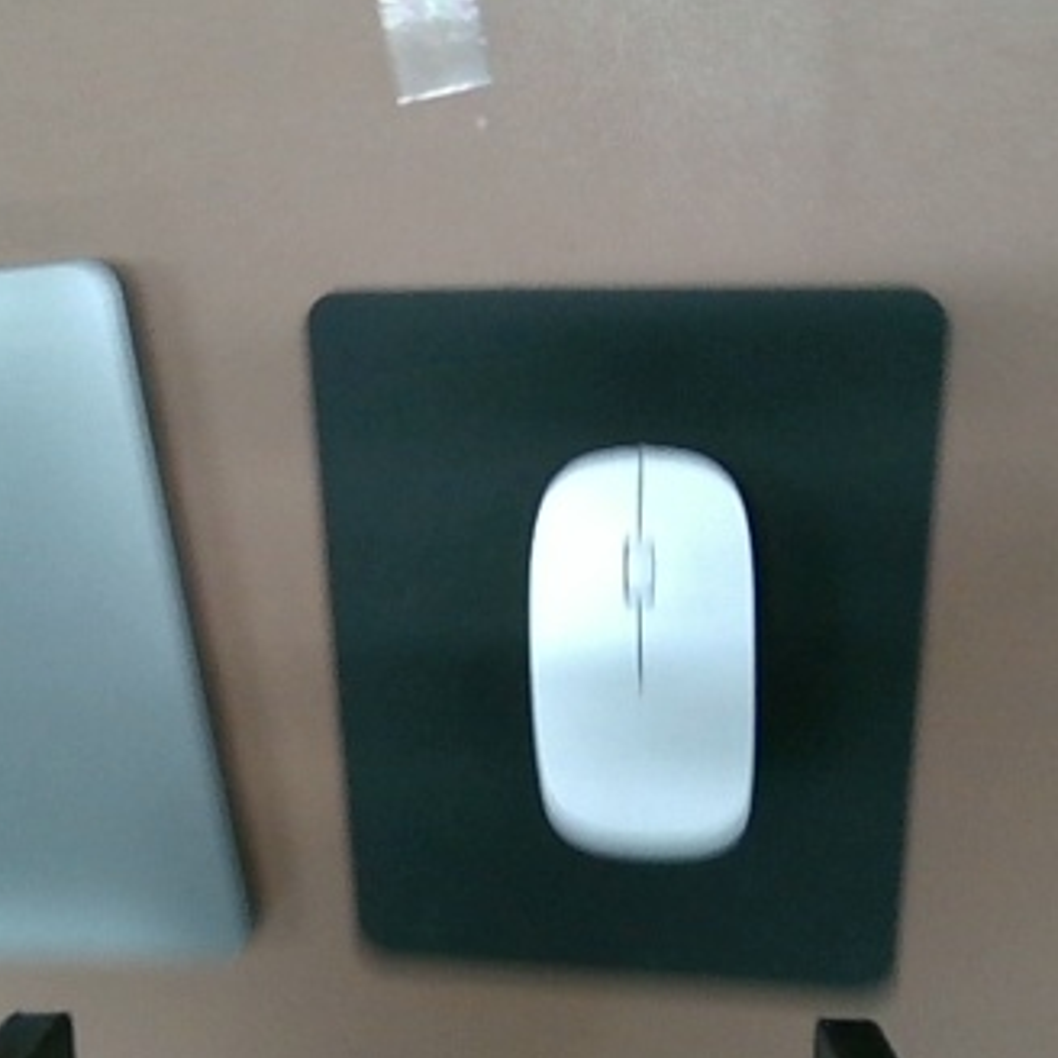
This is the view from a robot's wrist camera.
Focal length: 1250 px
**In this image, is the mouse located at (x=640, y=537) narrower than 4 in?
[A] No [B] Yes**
[B]

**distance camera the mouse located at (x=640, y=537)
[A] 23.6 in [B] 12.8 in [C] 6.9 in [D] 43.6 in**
[B]

